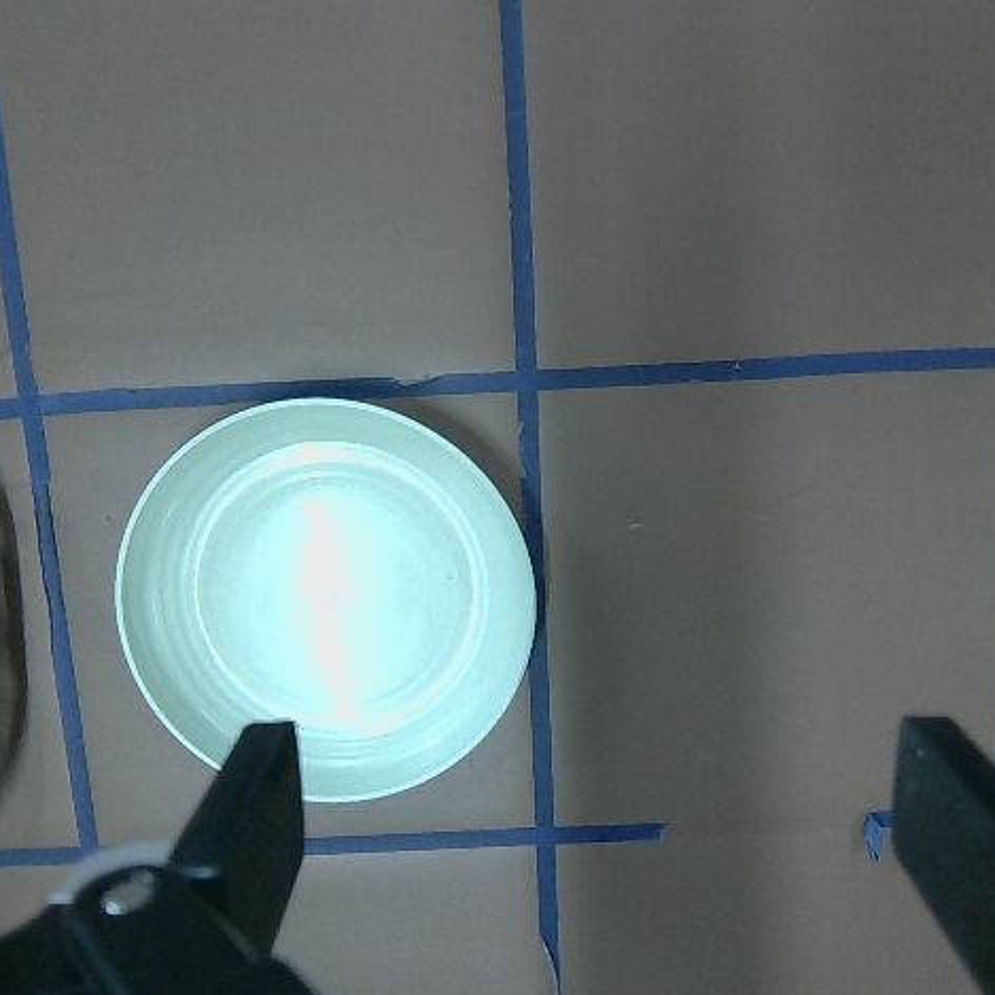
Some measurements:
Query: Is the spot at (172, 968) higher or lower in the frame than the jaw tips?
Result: lower
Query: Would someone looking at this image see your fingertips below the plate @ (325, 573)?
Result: yes
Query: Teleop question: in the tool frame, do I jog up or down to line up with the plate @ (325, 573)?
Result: down
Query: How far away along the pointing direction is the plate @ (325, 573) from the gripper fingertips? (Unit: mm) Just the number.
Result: 317
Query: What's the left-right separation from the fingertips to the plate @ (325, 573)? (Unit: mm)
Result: left 115
